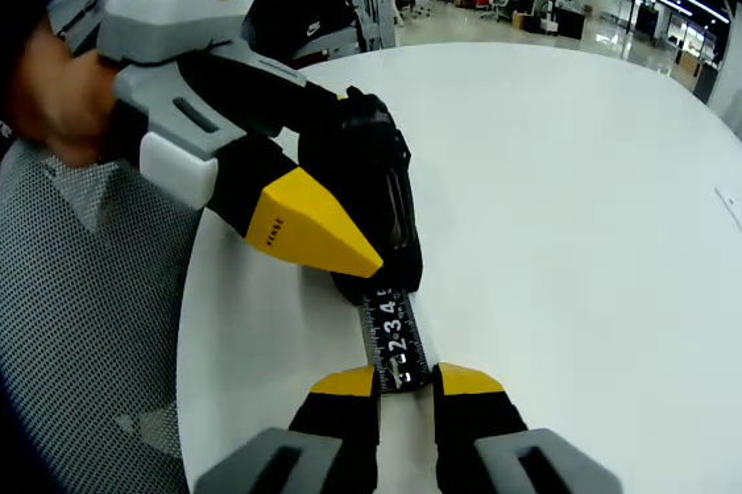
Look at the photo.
The black tape measure is roughly 24 millimetres across.
The distance between the lens and the black tape measure is 119 millimetres.
